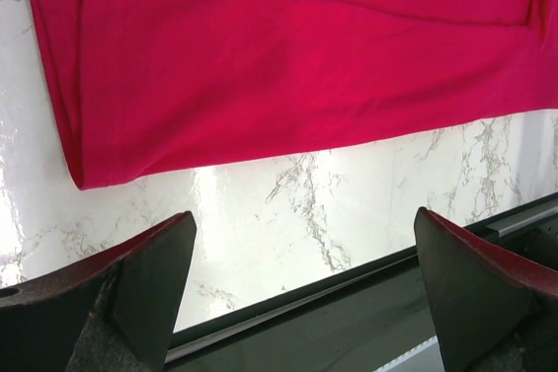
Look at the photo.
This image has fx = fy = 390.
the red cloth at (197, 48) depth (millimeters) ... 249
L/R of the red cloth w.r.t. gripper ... left
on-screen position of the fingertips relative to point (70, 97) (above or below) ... below
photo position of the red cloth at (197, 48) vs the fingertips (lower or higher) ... higher
